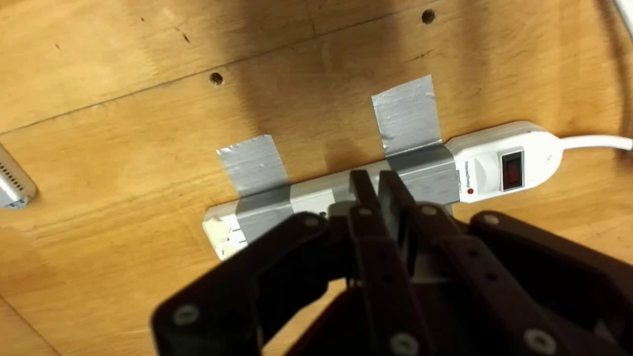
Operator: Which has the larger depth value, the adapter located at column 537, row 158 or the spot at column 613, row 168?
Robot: Measured from the camera, the farther of the adapter located at column 537, row 158 and the spot at column 613, row 168 is the spot at column 613, row 168.
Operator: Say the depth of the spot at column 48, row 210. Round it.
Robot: From the viewpoint of this photo, the spot at column 48, row 210 is 33cm away.
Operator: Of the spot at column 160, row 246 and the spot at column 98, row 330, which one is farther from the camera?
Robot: Of the spot at column 98, row 330 and the spot at column 160, row 246, the one farther from the camera is the spot at column 98, row 330.
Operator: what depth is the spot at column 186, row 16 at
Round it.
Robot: The camera sees the spot at column 186, row 16 at a depth of 25cm.
